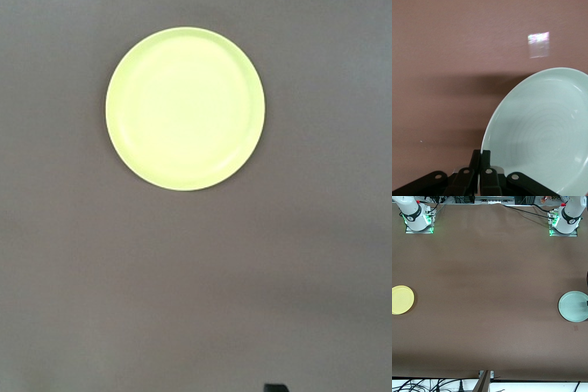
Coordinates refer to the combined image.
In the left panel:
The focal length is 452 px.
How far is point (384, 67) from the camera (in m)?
0.51
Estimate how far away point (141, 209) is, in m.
0.58
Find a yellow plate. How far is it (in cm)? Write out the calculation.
Location: (185, 109)
Opposite edges: (185, 27), (185, 190)
Span in the image = 190 − 27 = 163 px
True span ≈ 18.8 cm
Depth = focal length × true span / span in the image = 452 × 18.8 / 163 = 52.1 cm
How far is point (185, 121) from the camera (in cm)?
54.1
